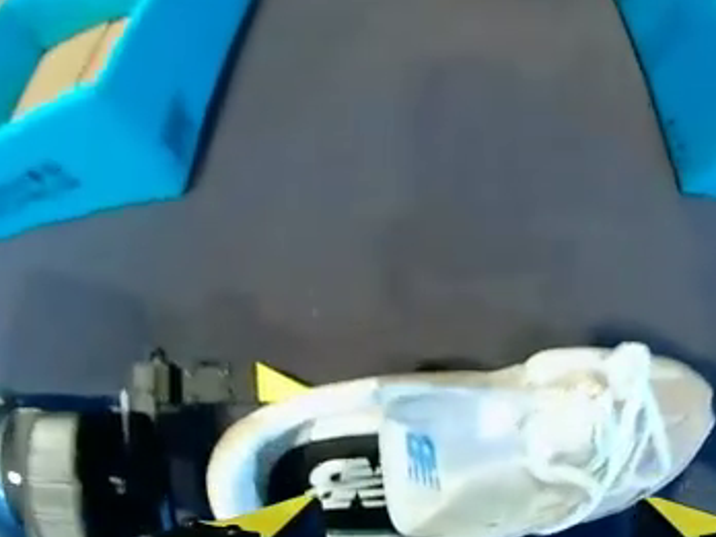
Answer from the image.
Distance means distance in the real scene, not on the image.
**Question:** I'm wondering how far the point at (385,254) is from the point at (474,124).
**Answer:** About 12.9 cm, straight-line.

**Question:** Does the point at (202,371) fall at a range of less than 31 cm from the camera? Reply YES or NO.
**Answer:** YES

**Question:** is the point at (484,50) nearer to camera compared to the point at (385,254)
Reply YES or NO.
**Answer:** NO

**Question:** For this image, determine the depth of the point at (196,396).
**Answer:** Its depth is about 22.5 cm.

